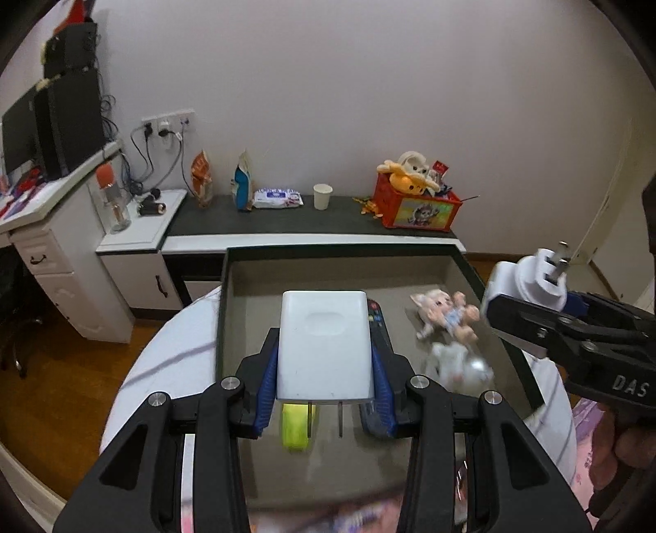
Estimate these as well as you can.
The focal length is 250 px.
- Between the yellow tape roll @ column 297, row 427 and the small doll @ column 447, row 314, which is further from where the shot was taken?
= small doll
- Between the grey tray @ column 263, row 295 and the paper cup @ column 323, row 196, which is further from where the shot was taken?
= paper cup
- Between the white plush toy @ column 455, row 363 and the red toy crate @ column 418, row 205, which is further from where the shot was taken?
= red toy crate
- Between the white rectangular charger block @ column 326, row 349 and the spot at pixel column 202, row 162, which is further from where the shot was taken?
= spot at pixel column 202, row 162
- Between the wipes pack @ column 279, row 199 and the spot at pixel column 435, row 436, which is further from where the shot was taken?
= wipes pack @ column 279, row 199
